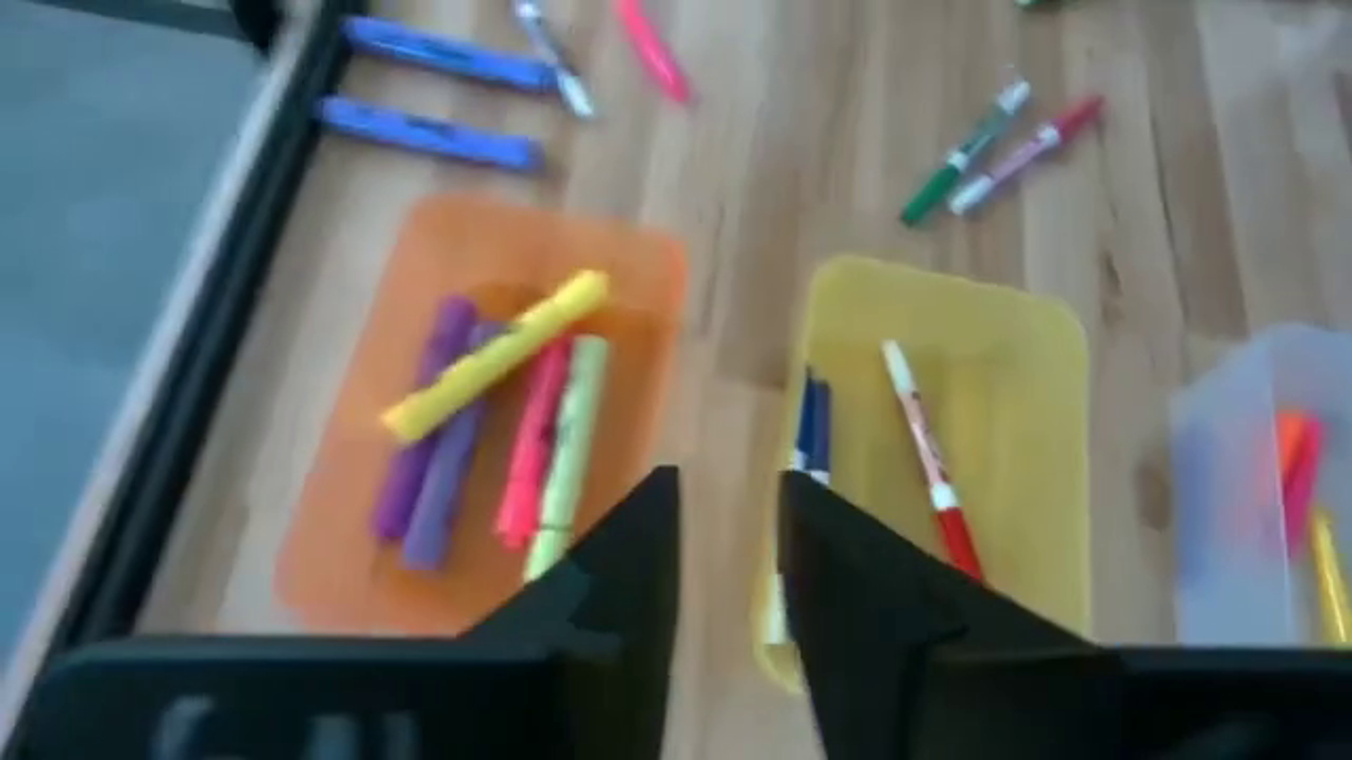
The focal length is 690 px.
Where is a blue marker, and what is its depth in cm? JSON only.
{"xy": [415, 134], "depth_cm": 37.5}
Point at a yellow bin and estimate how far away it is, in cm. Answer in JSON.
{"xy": [993, 338], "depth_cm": 34.0}
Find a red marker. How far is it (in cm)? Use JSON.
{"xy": [1067, 125], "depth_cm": 42.4}
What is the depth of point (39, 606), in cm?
28.4
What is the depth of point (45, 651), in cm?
27.3
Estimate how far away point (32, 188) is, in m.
1.075
